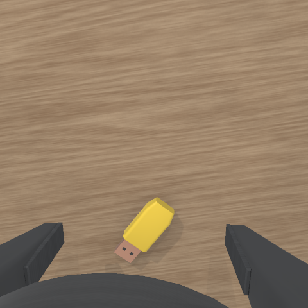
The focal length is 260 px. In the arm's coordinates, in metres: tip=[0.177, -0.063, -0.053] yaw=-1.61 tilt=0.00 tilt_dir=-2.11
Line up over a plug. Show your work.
Plug: at (145, 229)
Going straight down, the gripper lands at: (146, 215)
Offset right in the image ≈ -0.001 m
Offset up in the image ≈ -0.008 m
Image right, in the arm's axes = (cos(yaw), sin(yaw)) = (cos(-1.61), sin(-1.61)) = (-0.039, -0.999)
Image up, in the arm's axes = (-sin(yaw), cos(yaw)) = (0.999, -0.039)
Move = offset right · image right + offset up · image up = -0.001 · (-0.039, -0.999) + (-0.008) · (0.999, -0.039) = (-0.008, 0.001) m
Target = tip + move = (0.177, -0.063) + (-0.008, 0.001) = (0.169, -0.062) m
Distance to move = √((-0.008)² + 0.001²) = 0.008 m
Already lined up (within 0.02 m)? 0.008 < 0.02, so yes
